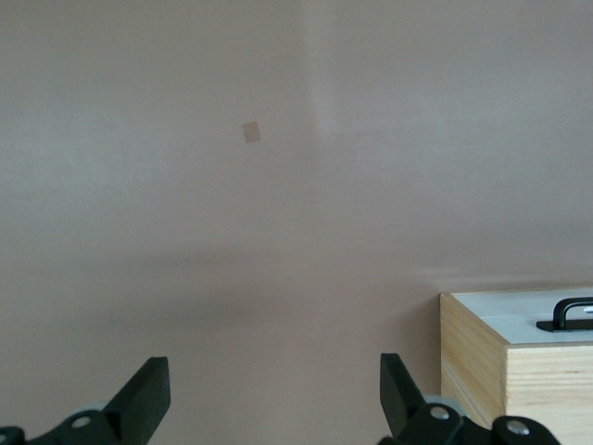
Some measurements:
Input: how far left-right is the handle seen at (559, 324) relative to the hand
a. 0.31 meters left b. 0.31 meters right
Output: b
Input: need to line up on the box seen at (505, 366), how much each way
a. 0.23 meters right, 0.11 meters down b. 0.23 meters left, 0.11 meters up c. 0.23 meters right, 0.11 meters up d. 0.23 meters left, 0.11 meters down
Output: a
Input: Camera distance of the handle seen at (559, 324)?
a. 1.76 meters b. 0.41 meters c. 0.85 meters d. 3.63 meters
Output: b
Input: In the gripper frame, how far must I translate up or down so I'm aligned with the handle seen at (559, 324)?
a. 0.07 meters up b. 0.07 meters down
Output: b
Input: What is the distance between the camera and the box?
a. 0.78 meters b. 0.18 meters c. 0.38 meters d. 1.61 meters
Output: c
